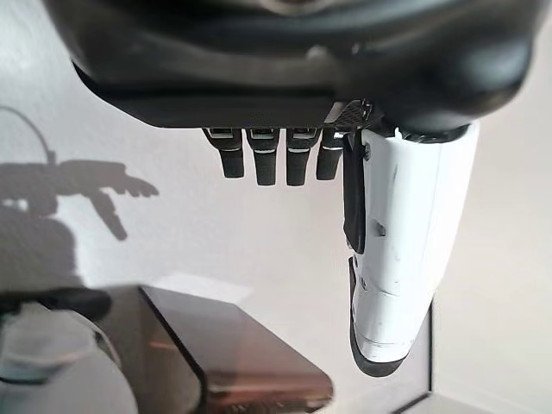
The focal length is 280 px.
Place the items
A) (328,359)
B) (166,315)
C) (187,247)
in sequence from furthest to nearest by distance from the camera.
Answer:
(328,359), (187,247), (166,315)

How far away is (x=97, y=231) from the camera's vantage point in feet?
1.893

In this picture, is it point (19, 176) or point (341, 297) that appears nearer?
point (19, 176)

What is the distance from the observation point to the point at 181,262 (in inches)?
26.92

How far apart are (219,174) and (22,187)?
1.311 ft

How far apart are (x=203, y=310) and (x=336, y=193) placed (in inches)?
26.51

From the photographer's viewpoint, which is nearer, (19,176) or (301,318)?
(19,176)

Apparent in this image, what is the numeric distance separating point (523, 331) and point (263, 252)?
1.261 meters

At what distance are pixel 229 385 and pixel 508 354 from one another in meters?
1.518

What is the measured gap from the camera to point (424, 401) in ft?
4.647

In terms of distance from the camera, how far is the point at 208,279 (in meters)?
0.727

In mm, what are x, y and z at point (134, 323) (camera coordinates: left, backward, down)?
(320, -608, 258)

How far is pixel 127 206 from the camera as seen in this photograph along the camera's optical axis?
0.616 metres

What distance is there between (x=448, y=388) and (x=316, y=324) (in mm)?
1079

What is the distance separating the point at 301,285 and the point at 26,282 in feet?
2.288

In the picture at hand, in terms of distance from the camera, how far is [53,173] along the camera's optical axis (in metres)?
0.538

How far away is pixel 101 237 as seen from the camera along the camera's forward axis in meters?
0.581

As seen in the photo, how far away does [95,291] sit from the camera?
56.5 centimetres

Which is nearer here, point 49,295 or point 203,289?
point 49,295

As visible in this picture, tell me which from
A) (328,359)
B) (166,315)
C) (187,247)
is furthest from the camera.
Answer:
(328,359)

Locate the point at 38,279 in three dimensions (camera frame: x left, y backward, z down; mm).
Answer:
(449, -514, 138)

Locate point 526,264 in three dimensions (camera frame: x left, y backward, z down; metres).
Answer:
(-1.051, -1.201, 0.261)

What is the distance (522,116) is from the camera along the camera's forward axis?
3.654 feet
